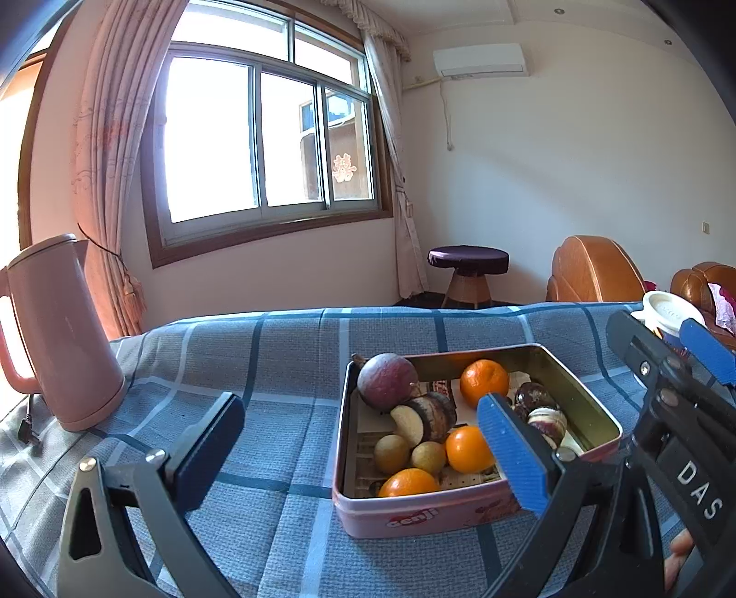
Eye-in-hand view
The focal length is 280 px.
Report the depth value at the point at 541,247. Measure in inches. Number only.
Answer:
76.7
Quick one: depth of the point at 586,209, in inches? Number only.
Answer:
63.1
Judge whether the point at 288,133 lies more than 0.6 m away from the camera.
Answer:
Yes.
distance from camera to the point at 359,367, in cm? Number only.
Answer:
24.9
